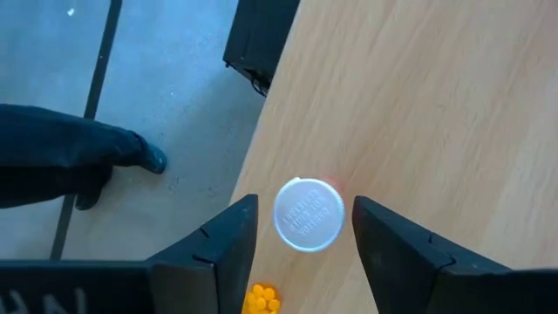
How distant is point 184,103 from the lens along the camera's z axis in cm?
125.0

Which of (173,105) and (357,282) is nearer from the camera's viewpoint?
(357,282)

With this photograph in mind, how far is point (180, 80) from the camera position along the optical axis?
1258mm

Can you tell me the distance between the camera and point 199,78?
1.226 meters

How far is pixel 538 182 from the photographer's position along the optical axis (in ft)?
0.451

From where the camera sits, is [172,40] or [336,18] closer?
[336,18]

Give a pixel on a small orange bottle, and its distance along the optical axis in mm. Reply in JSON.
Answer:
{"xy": [262, 299], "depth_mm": 167}

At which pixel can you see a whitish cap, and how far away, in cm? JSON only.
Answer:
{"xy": [309, 217], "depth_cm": 9.9}

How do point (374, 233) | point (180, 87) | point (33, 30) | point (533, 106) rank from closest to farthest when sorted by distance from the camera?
point (374, 233) < point (533, 106) < point (180, 87) < point (33, 30)

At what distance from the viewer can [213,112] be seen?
47.40 inches

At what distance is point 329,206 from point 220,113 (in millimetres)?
1147

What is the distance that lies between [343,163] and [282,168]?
0.036 meters

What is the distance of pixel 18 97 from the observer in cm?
159.3

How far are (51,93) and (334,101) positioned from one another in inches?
74.76

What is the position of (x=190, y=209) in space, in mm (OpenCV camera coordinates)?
(-399, 221, 1241)

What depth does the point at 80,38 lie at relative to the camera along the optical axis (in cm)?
146.3

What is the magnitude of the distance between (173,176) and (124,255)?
0.479 m

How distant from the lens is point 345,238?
161 millimetres

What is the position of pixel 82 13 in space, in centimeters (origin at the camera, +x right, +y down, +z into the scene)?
(-103.6, -76.0, 145.5)
